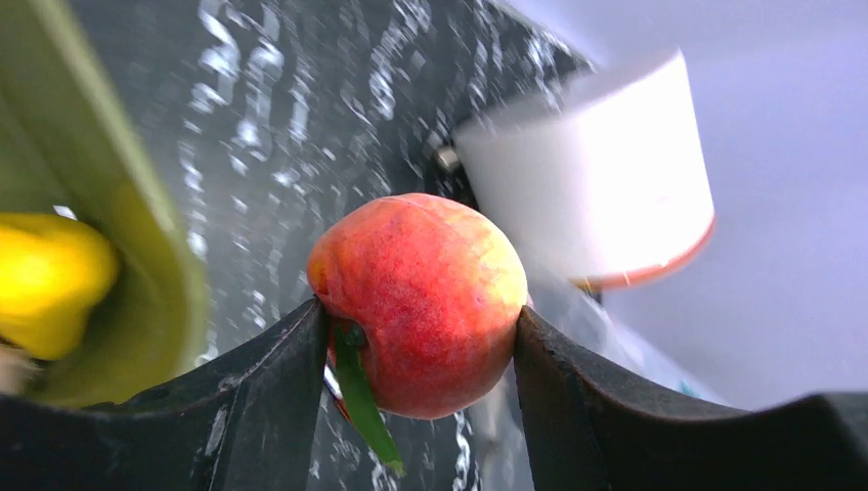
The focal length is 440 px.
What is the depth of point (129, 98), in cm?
32.3
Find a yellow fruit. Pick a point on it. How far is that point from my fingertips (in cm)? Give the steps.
Where the fingertips would meet: at (420, 305), depth ≈ 14.9 cm
Yellow fruit: at (58, 260), depth ≈ 22.7 cm
Forward = object depth − fingertip depth = 22.7 − 14.9 = 7.8 cm
Right of the fingertips ≈ -18.9 cm
Down from the fingertips ≈ -1.3 cm
Total distance = √(forward² + right² + down²) = √(7.8² + (-18.9)² + (-1.3)²) = 20.5 cm
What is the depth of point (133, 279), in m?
0.256
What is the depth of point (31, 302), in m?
0.220
